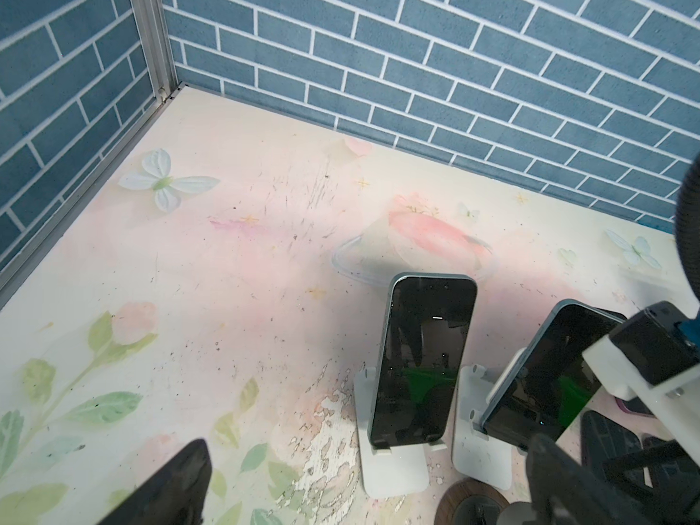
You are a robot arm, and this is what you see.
does the gripper's pointing line pass within 4 cm of the black rectangular phone
True or false?
false
how far forward along the gripper's axis is the black rectangular phone relative to the finger tips
Give it in cm.
13.6 cm
